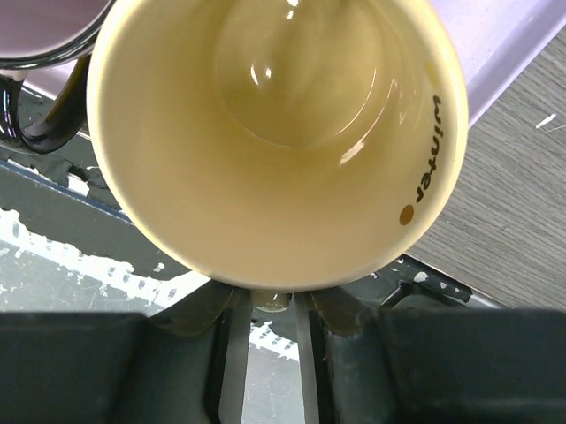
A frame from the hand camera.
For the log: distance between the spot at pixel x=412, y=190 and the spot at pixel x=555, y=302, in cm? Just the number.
19.9
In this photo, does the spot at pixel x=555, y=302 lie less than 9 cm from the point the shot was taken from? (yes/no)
No.
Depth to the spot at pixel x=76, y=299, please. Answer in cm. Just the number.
26.4
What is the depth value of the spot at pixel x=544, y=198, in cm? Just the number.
17.9
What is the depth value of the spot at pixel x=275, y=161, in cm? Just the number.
15.0
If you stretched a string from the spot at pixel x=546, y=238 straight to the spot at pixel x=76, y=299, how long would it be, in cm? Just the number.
31.7
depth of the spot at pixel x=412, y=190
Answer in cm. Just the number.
9.1
